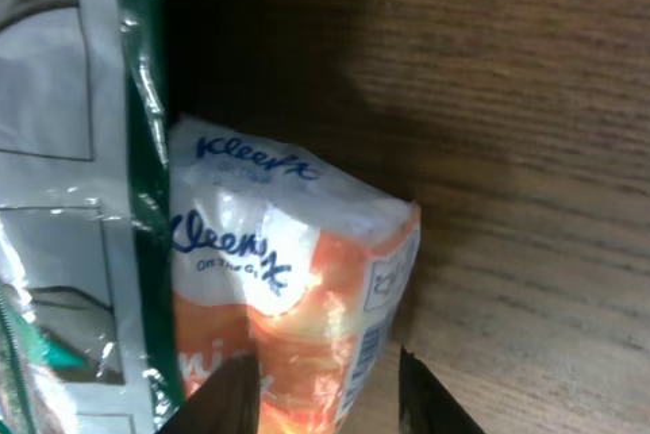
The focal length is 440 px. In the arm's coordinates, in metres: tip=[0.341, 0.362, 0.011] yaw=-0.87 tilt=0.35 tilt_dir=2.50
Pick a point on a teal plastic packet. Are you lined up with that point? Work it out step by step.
Teal plastic packet: pixel (30, 212)
Where the gripper would land: (315, 383)
Gap right in the image ≈ -0.044 m
Gap up in the image ≈ 0.042 m
Image right, in the arm's axes = (cos(yaw), sin(yaw)) = (cos(-0.87), sin(-0.87)) = (0.645, -0.764)
Image up, in the arm's axes = (-sin(yaw), cos(yaw)) = (0.764, 0.645)
Move = gap right × image right + gap up × image up = -0.044 × (0.645, -0.764) + 0.042 × (0.764, 0.645) = (0.004, 0.061) m
Goal = tip + move = (0.341, 0.362) + (0.004, 0.061) = (0.345, 0.423) m
Distance to move = √(0.004² + 0.061²) = 0.061 m
Lined up (within 0.02 m)? 0.061 ≥ 0.02, so no
